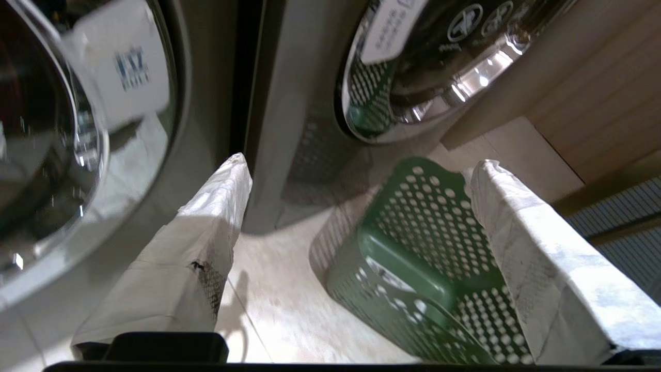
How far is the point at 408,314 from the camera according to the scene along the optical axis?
578 millimetres

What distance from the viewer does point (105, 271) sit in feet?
1.574

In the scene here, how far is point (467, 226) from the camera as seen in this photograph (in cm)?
69.9

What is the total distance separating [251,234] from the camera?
30.57 inches

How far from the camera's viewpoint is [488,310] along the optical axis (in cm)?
69.1

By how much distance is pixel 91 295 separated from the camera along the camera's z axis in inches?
20.24

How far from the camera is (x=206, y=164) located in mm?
446

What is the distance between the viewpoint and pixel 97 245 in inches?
16.07
